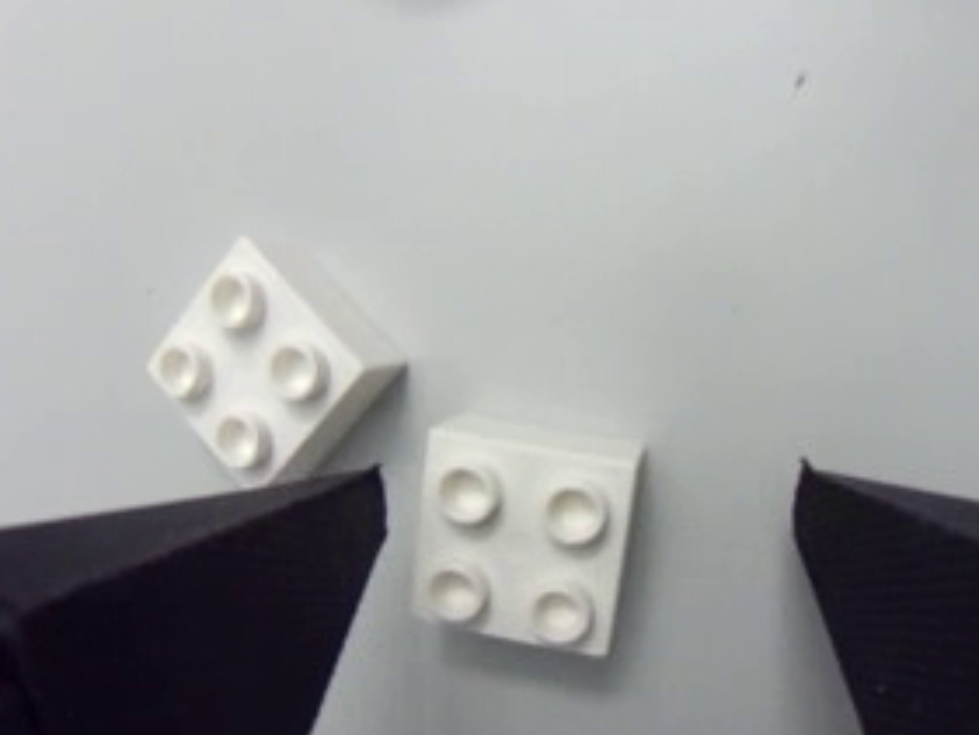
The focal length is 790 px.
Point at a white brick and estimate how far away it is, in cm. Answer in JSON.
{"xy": [534, 541], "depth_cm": 11.0}
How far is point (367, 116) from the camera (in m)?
0.14
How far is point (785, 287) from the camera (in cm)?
12.7
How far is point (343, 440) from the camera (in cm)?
13.6
